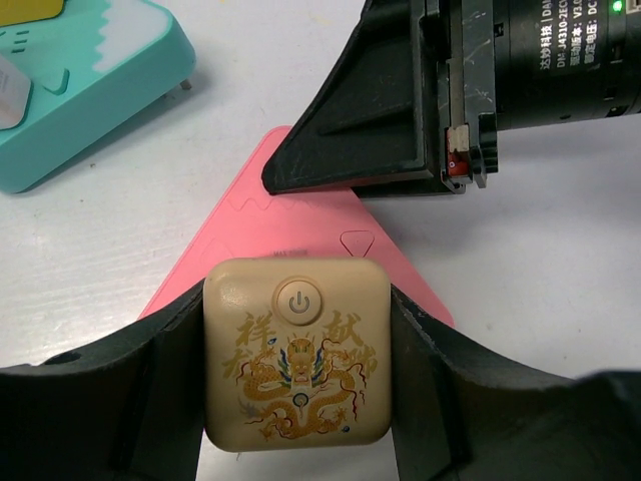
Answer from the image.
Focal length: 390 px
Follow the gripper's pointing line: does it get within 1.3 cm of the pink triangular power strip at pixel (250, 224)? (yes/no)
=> No.
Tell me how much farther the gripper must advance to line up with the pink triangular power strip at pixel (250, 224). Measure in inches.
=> 1.6 in.
